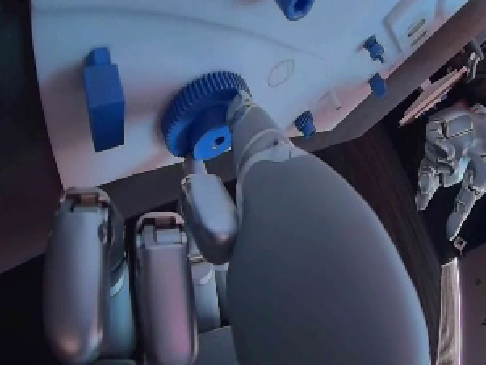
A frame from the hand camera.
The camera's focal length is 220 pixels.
The distance separating the toothed gear at (204, 115) and the blue block at (104, 99) is roughly seven centimetres.
Weighing the blue block at (104, 99) against the toothed gear at (204, 115) for camera distance, the nearer is the blue block.
Physically, the blue block at (104, 99) is about three centimetres in length.
